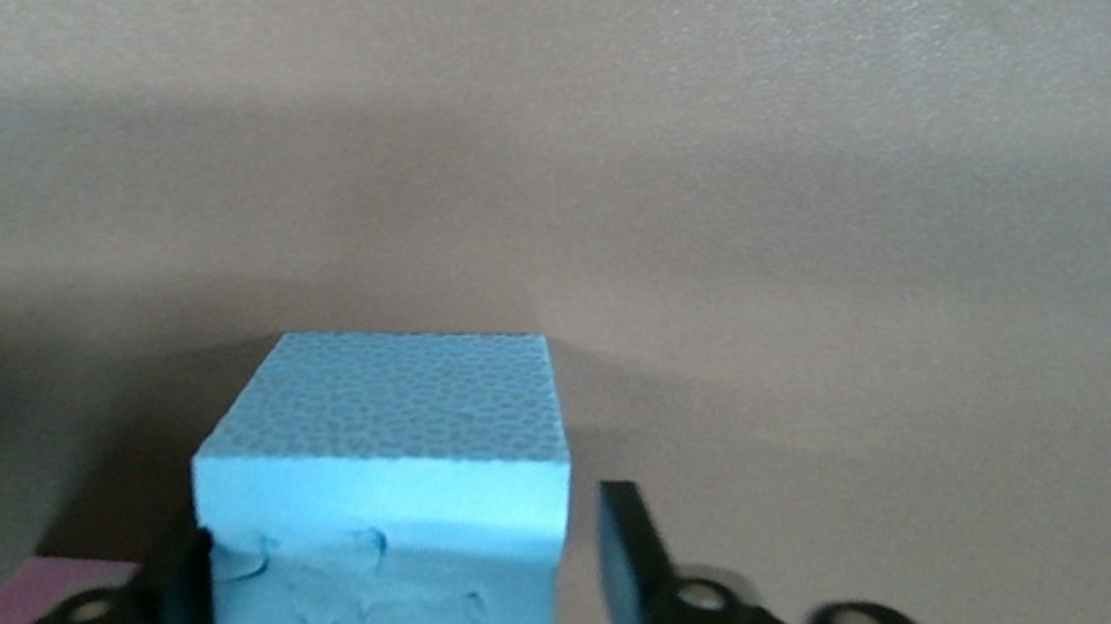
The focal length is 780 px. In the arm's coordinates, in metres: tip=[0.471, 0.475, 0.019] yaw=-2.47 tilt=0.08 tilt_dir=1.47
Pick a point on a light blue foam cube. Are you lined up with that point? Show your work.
Light blue foam cube: pixel (378, 505)
Spot straight below the gripper: (417, 509)
Gap right in the picture ≈ -0.001 m
Gap up in the picture ≈ 0.026 m
Picture right, in the arm's axes = (cos(yaw), sin(yaw)) = (cos(-2.47), sin(-2.47)) = (-0.783, -0.622)
Picture up, in the arm's axes = (-sin(yaw), cos(yaw)) = (0.622, -0.783)
Move = gap right × picture right + gap up × picture up = -0.001 × (-0.783, -0.622) + 0.026 × (0.622, -0.783) = (0.017, -0.020) m
Goal = tip + move = (0.471, 0.475) + (0.017, -0.020) = (0.488, 0.455) m
Distance to move = √(0.017² + (-0.020)²) = 0.026 m
Lined up (within 0.02 m)? 0.026 ≥ 0.02, so no
